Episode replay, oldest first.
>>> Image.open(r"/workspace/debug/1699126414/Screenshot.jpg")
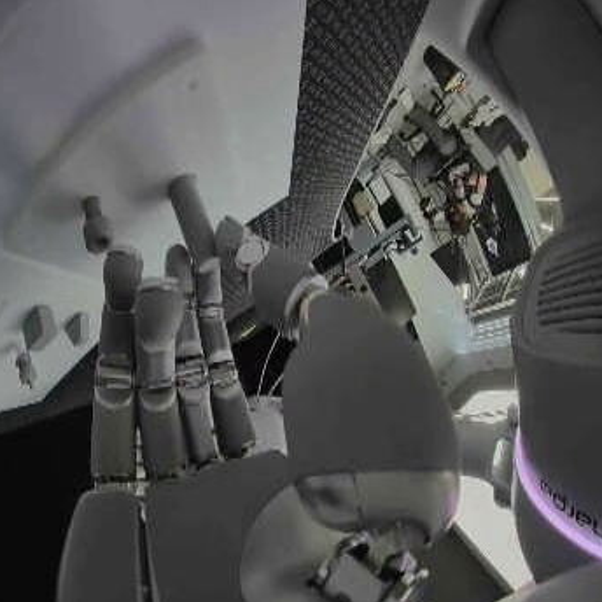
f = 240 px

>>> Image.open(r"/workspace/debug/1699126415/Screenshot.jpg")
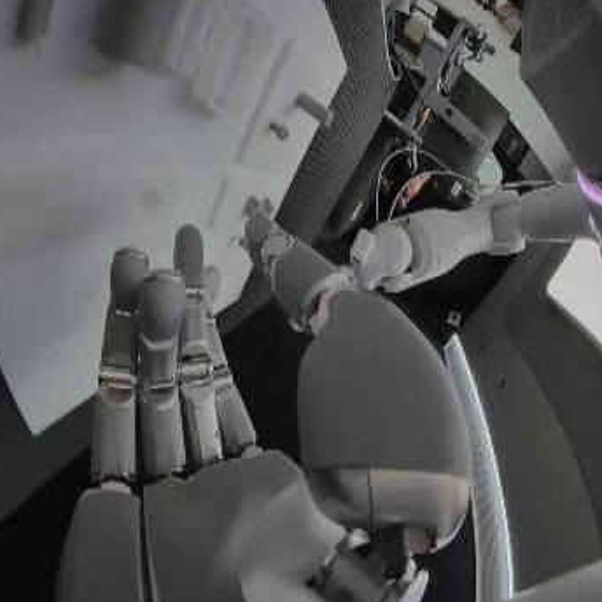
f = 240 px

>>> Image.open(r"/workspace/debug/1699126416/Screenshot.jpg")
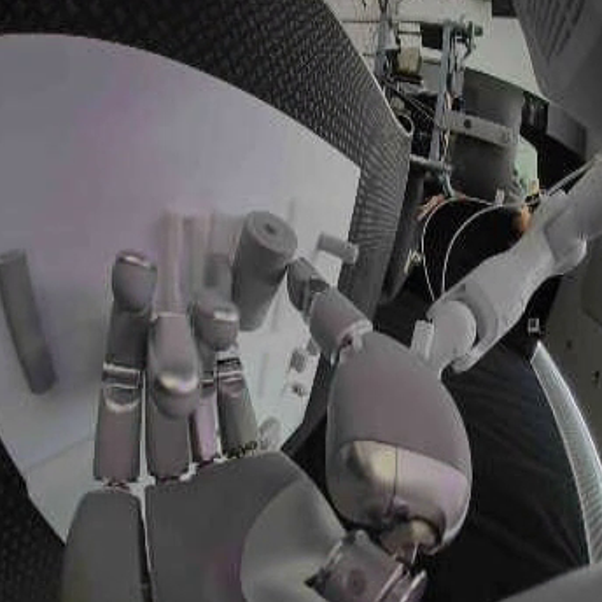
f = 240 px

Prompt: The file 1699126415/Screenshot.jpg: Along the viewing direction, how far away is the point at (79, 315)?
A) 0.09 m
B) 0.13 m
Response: B) 0.13 m

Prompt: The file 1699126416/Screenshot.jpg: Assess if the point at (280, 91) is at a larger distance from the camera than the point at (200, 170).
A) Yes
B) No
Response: A) Yes

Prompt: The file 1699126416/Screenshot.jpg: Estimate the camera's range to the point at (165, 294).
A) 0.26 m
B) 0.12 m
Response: B) 0.12 m

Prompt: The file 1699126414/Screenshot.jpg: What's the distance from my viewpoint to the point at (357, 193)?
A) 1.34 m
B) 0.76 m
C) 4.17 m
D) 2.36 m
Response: A) 1.34 m

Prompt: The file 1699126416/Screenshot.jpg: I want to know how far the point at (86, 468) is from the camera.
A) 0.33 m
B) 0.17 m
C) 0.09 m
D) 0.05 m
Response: C) 0.09 m

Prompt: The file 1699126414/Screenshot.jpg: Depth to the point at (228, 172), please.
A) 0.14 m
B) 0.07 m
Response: A) 0.14 m

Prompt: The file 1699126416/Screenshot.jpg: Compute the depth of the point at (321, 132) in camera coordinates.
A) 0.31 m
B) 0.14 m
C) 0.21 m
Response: C) 0.21 m

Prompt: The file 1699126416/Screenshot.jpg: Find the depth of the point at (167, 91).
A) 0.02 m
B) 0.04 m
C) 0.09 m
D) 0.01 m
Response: C) 0.09 m

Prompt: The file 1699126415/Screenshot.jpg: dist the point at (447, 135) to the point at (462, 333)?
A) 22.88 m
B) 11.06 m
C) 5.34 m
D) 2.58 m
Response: D) 2.58 m

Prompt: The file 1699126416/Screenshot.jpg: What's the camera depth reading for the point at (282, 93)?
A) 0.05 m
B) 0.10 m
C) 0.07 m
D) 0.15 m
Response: D) 0.15 m

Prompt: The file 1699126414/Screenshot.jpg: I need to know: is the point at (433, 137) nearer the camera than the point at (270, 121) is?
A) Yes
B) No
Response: B) No

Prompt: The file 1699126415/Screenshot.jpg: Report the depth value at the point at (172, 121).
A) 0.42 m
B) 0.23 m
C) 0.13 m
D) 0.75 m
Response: C) 0.13 m

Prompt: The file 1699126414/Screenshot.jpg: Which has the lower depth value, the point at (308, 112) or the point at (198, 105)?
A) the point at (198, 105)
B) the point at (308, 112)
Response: A) the point at (198, 105)

